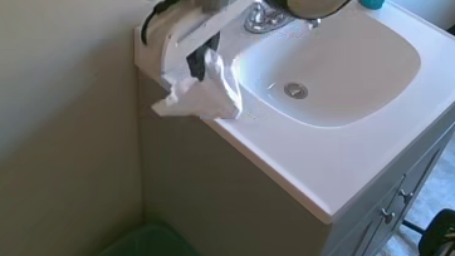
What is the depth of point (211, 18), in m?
0.615
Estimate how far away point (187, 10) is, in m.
0.561
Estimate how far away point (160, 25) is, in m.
0.546
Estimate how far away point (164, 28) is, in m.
0.545
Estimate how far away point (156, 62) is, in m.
0.576
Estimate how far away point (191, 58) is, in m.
0.688
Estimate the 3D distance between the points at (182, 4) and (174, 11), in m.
0.016
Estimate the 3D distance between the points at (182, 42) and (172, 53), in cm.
1.8
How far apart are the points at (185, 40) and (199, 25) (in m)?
0.026
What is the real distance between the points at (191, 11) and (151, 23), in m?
0.052
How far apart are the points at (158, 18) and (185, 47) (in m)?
0.068
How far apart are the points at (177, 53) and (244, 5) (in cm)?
13.1
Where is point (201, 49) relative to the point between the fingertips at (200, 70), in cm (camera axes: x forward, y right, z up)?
-6.5, 1.0, 2.5
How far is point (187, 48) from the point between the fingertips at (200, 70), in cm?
11.9
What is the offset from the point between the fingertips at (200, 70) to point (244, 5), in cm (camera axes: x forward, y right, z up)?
-5.5, 6.7, 8.6
